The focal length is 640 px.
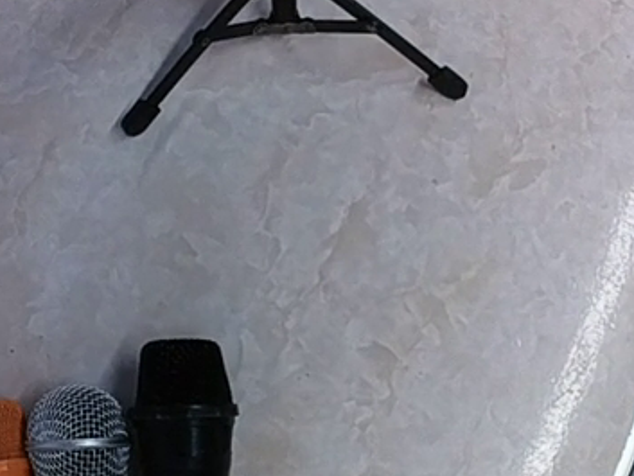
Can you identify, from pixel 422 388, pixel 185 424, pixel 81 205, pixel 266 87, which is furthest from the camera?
pixel 266 87

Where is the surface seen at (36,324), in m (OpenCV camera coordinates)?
(-0.147, 0.045, 0.310)

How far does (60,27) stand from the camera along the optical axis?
1.213ft

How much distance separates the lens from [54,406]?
255 millimetres

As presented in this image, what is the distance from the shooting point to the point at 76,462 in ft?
0.803

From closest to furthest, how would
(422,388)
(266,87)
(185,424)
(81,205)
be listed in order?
(185,424), (422,388), (81,205), (266,87)

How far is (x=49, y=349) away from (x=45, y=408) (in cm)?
5.7

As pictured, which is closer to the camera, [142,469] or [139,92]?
[142,469]

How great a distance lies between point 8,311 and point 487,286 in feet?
0.837

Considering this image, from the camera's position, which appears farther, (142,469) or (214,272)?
(214,272)

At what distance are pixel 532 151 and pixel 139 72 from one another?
0.767ft

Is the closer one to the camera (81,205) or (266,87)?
(81,205)

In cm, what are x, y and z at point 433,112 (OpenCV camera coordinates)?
(6.7, -7.2, 35.4)

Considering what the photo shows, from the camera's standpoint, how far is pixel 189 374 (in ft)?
0.869

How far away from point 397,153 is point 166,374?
172 millimetres

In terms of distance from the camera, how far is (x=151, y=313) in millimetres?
314

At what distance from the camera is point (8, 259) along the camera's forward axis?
321 mm

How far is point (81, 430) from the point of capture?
249mm

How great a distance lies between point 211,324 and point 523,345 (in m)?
0.160

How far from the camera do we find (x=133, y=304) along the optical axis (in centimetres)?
31.5

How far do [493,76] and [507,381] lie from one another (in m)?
0.179

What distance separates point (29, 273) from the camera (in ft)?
1.044

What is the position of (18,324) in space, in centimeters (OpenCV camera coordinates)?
(-15.8, 4.5, 30.9)
